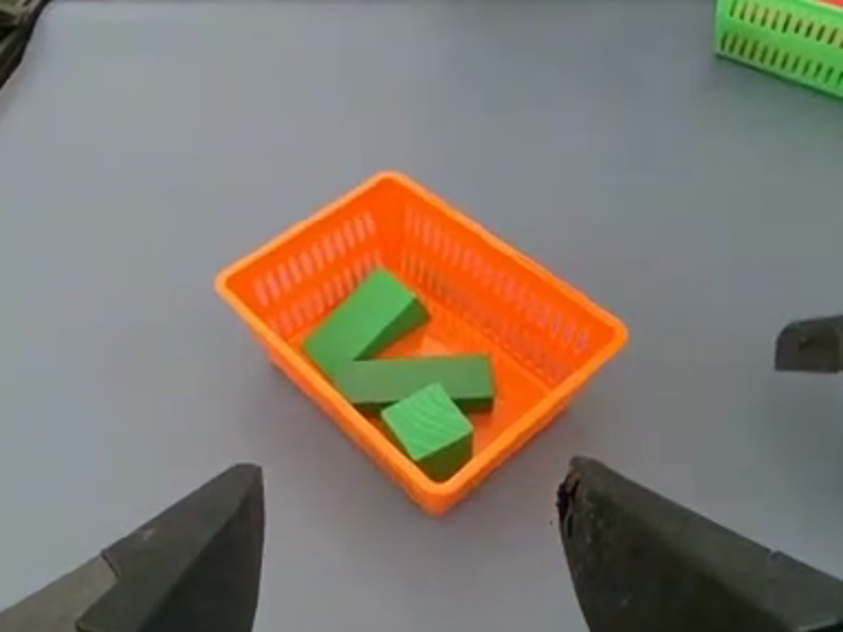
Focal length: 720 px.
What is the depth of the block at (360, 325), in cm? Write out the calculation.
Physical span: about 3.2 cm
Edge pixels: (340, 304), (383, 348)
Span in pixels = sqrt((383 - 340)^2 + (348 - 304)^2) = 62 px
Distance from the camera = focal length * physical span / span in pixels = 720 * 3.2 / 62 = 37.2 cm
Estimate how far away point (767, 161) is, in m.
0.427
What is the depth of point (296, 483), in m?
0.333
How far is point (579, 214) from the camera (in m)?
0.416
